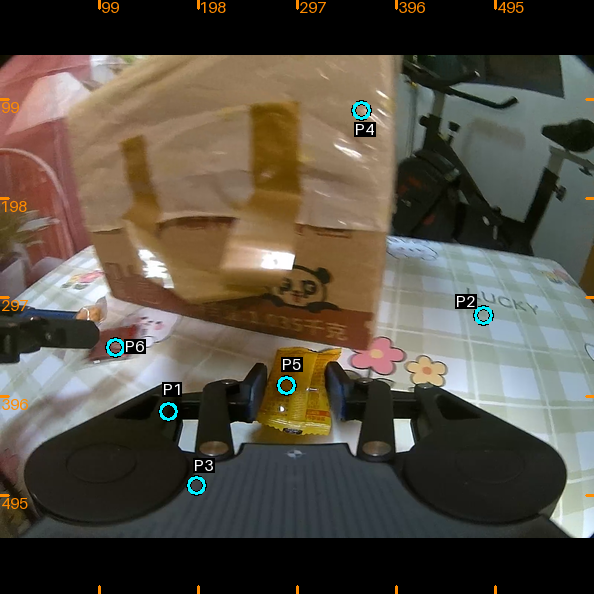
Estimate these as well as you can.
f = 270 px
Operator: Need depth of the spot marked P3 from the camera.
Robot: 4 cm.
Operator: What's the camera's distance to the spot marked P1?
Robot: 7 cm.
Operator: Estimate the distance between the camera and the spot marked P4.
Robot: 11 cm.
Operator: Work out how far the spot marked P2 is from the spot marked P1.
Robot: 25 cm.
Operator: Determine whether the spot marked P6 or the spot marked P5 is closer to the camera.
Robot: The spot marked P5.
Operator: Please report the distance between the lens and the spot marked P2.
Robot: 21 cm.
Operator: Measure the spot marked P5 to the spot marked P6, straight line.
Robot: 17 cm.
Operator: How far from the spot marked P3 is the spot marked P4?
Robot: 15 cm.
